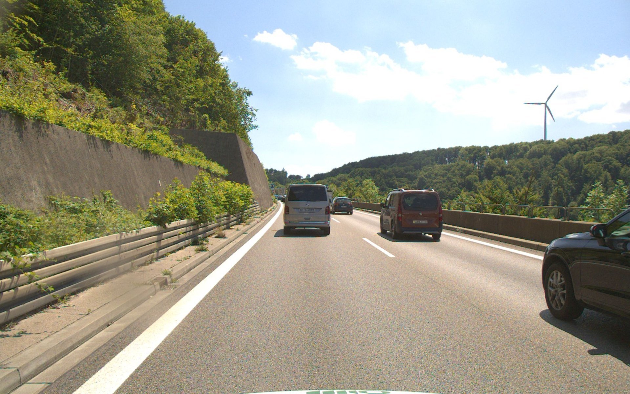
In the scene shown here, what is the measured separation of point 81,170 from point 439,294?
8513mm

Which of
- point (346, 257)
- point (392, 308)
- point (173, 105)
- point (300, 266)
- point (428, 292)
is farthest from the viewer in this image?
point (173, 105)

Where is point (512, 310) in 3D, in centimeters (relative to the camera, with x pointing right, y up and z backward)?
(265, -153, -731)

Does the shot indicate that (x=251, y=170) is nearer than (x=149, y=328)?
No

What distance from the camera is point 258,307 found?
24.0 ft

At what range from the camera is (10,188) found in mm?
8947

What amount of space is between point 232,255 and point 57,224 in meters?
5.37

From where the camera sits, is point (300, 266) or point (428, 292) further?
point (300, 266)

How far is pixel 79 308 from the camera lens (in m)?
6.51

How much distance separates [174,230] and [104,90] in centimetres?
2861

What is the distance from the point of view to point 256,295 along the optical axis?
817cm

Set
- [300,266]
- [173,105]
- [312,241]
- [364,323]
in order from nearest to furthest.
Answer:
1. [364,323]
2. [300,266]
3. [312,241]
4. [173,105]

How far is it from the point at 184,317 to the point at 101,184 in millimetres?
7726

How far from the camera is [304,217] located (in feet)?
65.4

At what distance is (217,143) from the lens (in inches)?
1542

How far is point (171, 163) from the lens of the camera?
21.8 metres

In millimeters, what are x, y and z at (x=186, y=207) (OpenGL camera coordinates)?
(-3512, -358, -13914)

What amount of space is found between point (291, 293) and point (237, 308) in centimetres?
141

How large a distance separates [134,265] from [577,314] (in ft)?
23.3

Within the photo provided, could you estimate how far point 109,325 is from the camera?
6.24 meters

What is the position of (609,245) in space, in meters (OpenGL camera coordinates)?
(3.28, -0.56, -6.00)

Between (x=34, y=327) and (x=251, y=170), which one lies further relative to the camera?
(x=251, y=170)

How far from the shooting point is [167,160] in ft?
69.3
